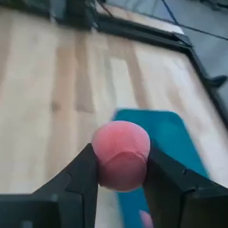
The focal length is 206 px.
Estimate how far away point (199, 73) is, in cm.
58.9
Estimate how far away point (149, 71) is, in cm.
52.6
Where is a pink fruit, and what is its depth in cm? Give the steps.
Position in the image: (121, 157)
Edges: (113, 189), (125, 121)
Apparent size = √((125 − 113)² + (189 − 121)²) = 69 px
Real size ≈ 3.1 cm
Distance from the camera = focal length × real size ÷ apparent size = 206 × 3.1 ÷ 69 = 9.3 cm
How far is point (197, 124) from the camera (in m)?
0.460
